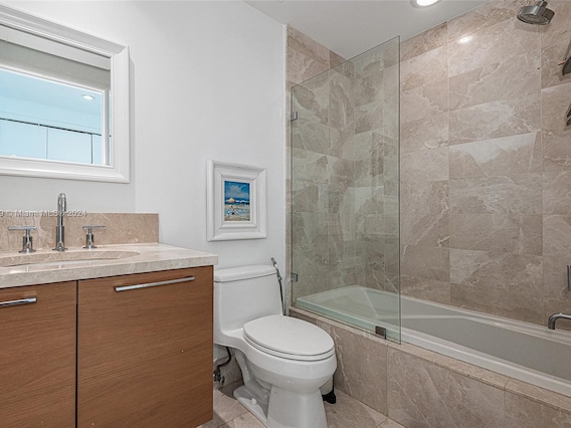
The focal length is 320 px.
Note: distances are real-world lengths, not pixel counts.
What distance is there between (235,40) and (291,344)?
5.80ft

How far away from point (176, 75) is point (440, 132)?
173cm

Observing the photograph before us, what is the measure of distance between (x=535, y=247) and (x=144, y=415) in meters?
2.06

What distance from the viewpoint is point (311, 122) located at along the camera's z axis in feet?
7.09

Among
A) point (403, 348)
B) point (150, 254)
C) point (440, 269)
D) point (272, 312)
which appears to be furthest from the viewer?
point (440, 269)

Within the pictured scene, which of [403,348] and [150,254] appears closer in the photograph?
[150,254]

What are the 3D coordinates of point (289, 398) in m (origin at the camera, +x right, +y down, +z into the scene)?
(0.02, 0.84, 1.44)

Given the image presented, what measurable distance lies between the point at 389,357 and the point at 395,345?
7 centimetres

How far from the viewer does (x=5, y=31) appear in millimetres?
1257

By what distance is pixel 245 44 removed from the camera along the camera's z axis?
201 centimetres

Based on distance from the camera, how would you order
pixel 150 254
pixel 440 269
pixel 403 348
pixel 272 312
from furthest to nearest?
pixel 440 269, pixel 272 312, pixel 403 348, pixel 150 254

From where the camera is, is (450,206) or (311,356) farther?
(450,206)

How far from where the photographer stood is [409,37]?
93.8 inches

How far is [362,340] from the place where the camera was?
1669mm

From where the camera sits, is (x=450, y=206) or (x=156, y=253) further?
(x=450, y=206)

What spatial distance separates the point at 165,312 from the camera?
3.45 feet

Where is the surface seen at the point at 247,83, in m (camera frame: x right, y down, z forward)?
(-0.24, -0.83, 2.01)

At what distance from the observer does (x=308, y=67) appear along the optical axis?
236 centimetres

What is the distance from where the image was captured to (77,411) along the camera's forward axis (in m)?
0.89

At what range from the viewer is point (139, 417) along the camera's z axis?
100cm

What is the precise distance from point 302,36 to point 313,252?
1.57 metres

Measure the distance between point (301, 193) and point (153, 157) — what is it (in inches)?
39.3

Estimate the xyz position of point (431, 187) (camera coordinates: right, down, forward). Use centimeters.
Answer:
(102, -19, 224)
